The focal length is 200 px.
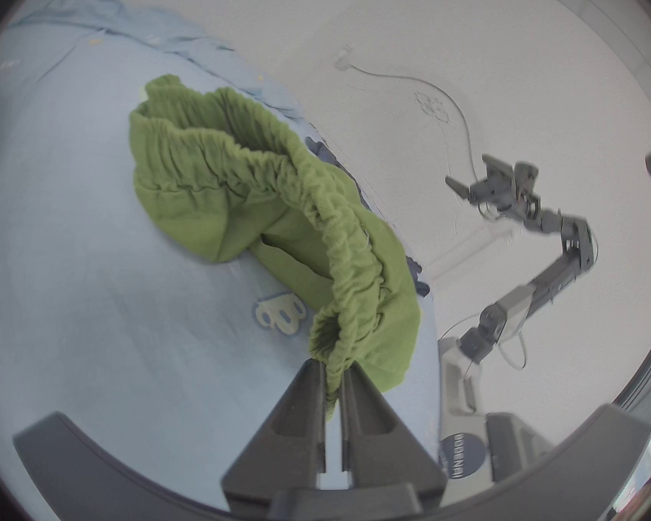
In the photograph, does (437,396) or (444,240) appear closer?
(437,396)

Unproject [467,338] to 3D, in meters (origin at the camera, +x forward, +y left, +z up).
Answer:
(0.421, -0.361, -0.202)

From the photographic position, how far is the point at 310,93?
101.3 centimetres

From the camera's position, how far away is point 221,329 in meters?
0.107

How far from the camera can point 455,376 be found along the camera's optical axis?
354 millimetres

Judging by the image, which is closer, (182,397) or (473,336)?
(182,397)

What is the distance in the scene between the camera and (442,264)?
83.5 centimetres

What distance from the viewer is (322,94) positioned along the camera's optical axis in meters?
0.979

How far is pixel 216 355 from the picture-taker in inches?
3.75

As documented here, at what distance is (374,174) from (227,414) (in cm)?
102.4

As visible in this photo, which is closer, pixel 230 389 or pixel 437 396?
pixel 230 389

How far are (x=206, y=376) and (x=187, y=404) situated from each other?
0.017 m

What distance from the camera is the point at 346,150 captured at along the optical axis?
969mm

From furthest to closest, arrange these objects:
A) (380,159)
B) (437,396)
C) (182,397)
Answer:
1. (380,159)
2. (437,396)
3. (182,397)

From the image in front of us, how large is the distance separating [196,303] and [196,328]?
16mm

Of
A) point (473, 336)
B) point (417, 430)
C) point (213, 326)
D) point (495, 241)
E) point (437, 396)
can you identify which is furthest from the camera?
point (495, 241)

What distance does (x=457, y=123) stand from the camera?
2.283 feet

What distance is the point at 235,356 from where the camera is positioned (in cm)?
10.3

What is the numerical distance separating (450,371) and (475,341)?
0.347ft

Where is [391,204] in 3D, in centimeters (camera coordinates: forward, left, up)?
(90.8, -31.5, 27.0)

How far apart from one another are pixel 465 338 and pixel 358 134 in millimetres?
1018

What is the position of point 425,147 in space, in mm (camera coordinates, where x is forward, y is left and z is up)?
(787, -466, 528)

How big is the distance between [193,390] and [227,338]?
36mm
